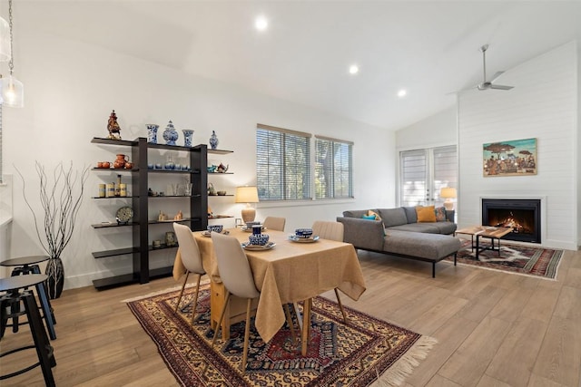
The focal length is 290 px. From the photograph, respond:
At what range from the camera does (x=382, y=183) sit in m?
8.20

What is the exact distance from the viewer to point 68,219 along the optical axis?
359cm

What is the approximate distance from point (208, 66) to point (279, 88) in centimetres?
140

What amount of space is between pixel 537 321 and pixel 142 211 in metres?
4.32

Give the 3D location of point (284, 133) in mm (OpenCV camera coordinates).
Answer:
(-120, -1215, 5848)

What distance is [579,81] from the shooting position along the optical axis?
18.4 feet

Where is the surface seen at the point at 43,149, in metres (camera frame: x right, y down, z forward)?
(-2.93, -0.52, 3.42)

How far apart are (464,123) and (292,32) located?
16.3 feet

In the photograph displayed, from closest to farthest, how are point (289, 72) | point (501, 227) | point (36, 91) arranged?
point (36, 91), point (289, 72), point (501, 227)

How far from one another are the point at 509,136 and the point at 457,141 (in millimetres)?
1066

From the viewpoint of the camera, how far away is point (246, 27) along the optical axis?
3705 mm

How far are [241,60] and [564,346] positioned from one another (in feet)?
15.6

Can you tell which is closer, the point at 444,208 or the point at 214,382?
the point at 214,382

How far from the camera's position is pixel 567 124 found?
5.40 meters

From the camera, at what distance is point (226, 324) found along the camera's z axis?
2.32 metres

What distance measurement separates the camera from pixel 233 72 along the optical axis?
182 inches

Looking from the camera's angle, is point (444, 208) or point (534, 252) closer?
point (534, 252)

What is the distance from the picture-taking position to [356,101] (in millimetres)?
6289

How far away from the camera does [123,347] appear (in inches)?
88.4

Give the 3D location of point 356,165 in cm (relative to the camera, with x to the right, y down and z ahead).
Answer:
(169, -72, 742)

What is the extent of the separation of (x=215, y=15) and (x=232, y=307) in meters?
3.27

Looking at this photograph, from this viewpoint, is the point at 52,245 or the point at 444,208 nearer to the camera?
the point at 52,245

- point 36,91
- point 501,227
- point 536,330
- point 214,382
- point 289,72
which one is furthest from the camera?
point 501,227
